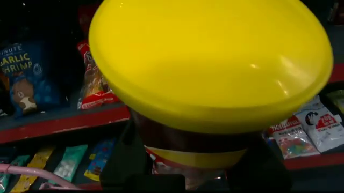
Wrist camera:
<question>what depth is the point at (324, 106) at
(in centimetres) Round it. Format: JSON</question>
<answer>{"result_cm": 74}</answer>
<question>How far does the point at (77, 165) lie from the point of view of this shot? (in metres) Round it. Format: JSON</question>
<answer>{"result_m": 0.88}</answer>
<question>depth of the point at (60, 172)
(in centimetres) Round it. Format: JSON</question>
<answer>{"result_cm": 85}</answer>
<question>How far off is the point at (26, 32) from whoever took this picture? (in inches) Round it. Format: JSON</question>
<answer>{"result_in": 24}</answer>
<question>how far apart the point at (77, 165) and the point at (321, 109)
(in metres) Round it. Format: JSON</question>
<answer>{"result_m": 1.16}</answer>
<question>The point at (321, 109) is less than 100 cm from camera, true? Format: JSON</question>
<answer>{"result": true}</answer>
